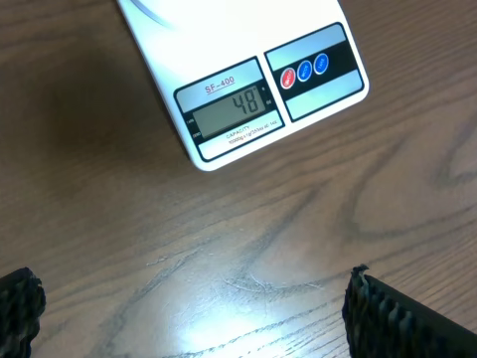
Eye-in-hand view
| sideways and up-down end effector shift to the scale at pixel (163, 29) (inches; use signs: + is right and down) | (-0.9, -2.6) |
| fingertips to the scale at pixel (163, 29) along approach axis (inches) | 6.9 |
